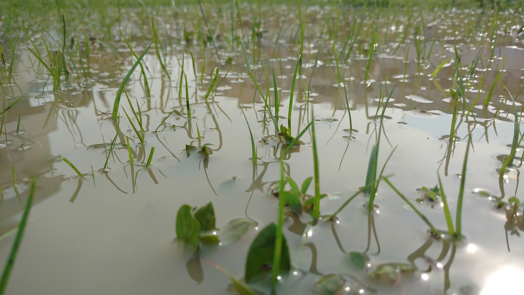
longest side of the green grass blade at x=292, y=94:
59mm.
